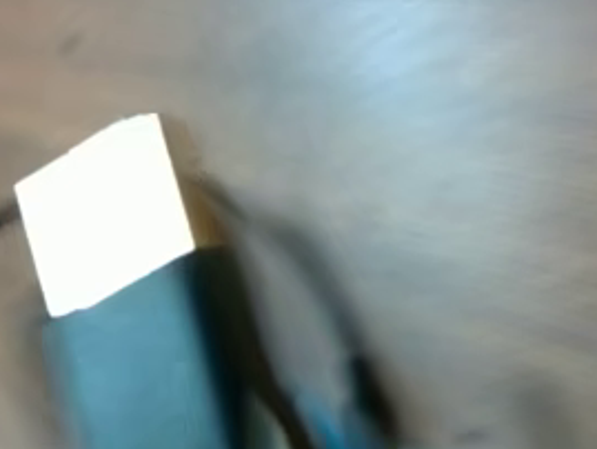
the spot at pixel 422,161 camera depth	0.257 metres.
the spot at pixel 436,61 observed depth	0.254 metres.
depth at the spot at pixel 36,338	0.429 metres.
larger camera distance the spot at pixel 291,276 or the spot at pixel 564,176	The spot at pixel 291,276.
